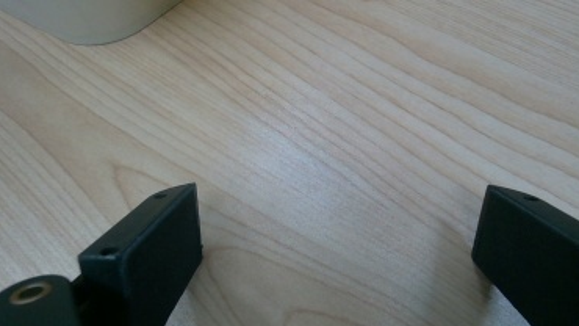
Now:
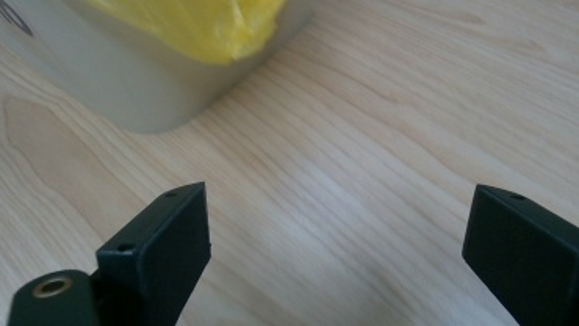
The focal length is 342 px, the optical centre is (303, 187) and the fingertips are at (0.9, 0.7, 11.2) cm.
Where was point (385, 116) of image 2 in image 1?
[354, 14]
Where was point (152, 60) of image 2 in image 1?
out of view
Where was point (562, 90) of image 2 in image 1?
out of view
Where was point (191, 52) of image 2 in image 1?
out of view
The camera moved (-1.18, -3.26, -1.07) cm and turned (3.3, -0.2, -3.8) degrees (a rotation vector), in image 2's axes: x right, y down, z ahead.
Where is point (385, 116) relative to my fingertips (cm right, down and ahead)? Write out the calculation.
In image 1: (354, 14)
Lens distortion: small
Corrected for the turn = (354, 14) rotated by (-3.3, 0.2, 3.8) degrees = (364, 42)
Shift in y = 42 - 116 = -74 px
Pixels from centre = 42 - 187 = -145 px
Depth = (focal length * move down - pixels from centre * move ahead) / shift = (342 * (-3.26) - (-145) * (-1.07)) / (-74) = (-1114.92 - 155.15) / (-74) = -1270.07 / (-74) = 17.2 cm
Right of the camera = (x - centre x) * depth / focal length = (385 - 303) * 17.2 / 342 = 4.1 cm
Down from the camera = (y - centre y) * depth / focal length = (116 - 187) * 17.2 / 342 = -3.6 cm
From the fingertips = (right, down, depth) - fingertips = (4.1, -3.6, 17.2) - (0.9, 0.7, 11.2) = (3.2, -4.3, 6.0) cm
Between the fingers? no
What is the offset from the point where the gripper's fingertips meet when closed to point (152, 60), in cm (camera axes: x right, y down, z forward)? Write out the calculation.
In image 1: out of view, so can't triangulate
Depth by eye: about 12.2 cm
Right of the camera = (x - centre x) * depth / focal length = (152 - 303) * 12.2 / 342 = -5.4 cm
Down from the camera = (y - centre y) * depth / focal length = (60 - 187) * 12.2 / 342 = -4.5 cm
From the fingertips = (right, down, depth) - fingertips = (-5.4, -4.5, 12.2) - (0.9, 0.7, 11.2) = (-6.3, -5.2, 1.0) cm
Between the fingers? no
